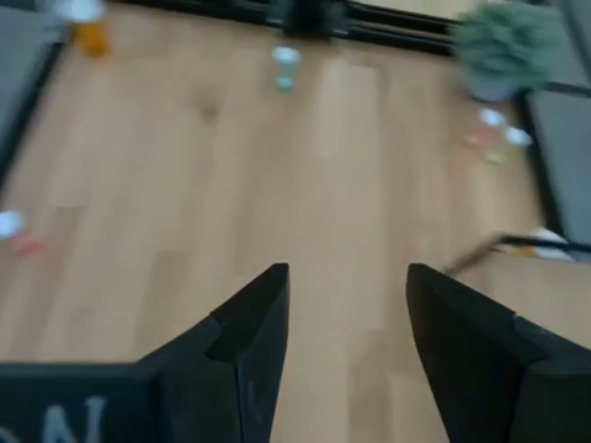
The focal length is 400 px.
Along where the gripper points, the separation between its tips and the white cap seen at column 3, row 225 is 272 mm.
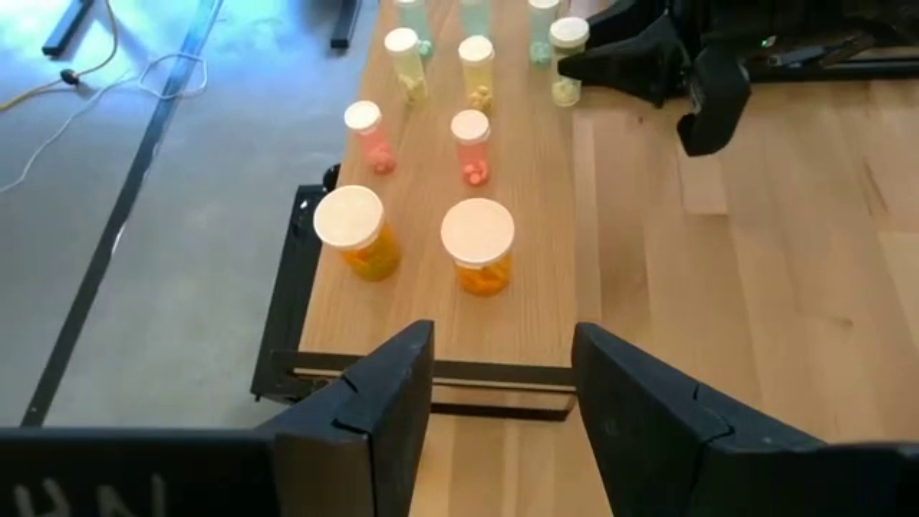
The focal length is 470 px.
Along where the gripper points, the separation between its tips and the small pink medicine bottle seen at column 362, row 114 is 279 mm.
